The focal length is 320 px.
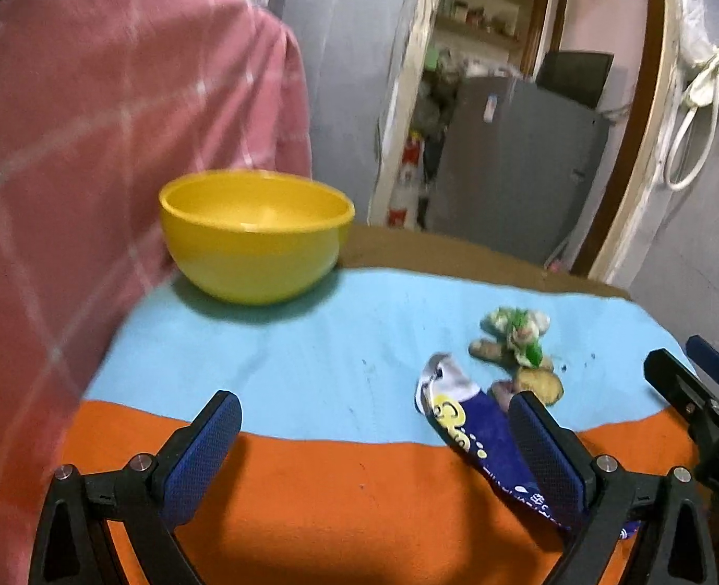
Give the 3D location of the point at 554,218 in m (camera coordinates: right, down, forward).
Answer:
(0.761, -0.296, 1.063)

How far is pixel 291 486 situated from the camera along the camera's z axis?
115 millimetres

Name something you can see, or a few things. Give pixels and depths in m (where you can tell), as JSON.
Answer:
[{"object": "crumpled green-white wrapper", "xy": [519, 329], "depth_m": 0.197}, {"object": "dark blue snack packet", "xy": [480, 439], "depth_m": 0.141}, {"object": "yellow bowl", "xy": [255, 235], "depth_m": 0.158}, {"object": "pink checked cover", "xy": [83, 159]}]

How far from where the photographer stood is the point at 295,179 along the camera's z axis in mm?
263

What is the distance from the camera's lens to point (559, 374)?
209 millimetres

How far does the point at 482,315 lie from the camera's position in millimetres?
238

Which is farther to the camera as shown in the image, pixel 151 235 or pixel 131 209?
pixel 151 235

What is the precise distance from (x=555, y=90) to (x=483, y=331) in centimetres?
146.1

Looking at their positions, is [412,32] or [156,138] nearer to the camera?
[156,138]

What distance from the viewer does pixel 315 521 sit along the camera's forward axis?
10.3 cm

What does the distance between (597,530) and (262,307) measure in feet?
0.69

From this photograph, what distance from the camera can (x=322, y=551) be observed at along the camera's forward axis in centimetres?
9.3

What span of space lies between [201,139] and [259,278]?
0.17 meters

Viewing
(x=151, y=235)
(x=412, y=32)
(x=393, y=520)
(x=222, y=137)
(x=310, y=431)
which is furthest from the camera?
(x=412, y=32)

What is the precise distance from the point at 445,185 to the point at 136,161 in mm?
1345

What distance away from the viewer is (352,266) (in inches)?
10.48

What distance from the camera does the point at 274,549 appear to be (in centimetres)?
9.0

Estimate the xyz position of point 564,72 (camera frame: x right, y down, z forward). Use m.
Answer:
(0.892, -0.988, 0.943)
